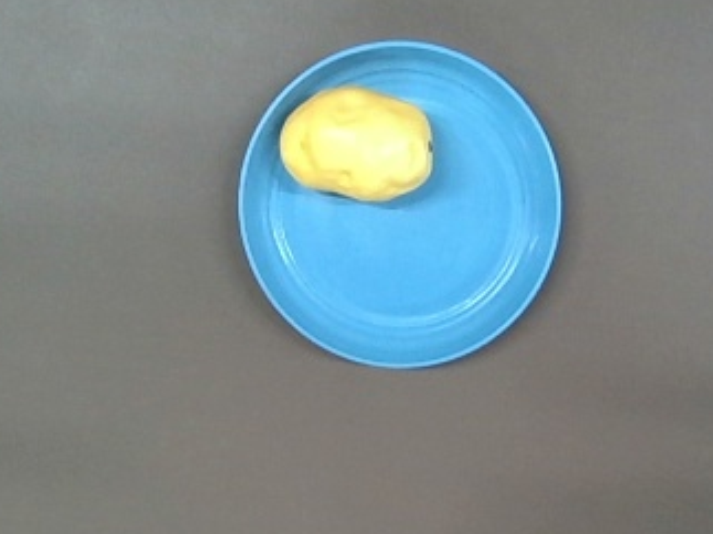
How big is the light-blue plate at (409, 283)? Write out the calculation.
Real size ≈ 20.2 cm
Edge pixels: (285, 89), (514, 319)
Apparent size = √((514 - 285)² + (319 - 89)²) = 325 px
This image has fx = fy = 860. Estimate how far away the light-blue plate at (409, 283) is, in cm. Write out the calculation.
Distance = focal length × real size / apparent size = 860 × 20.2 / 325 = 53.5 cm
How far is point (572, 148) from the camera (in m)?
0.542
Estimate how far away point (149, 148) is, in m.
0.545
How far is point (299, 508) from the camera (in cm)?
59.3
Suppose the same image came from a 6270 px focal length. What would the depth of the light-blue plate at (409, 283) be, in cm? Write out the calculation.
Distance = focal length × real size / apparent size = 6270 × 20.2 / 325 = 389.7 cm
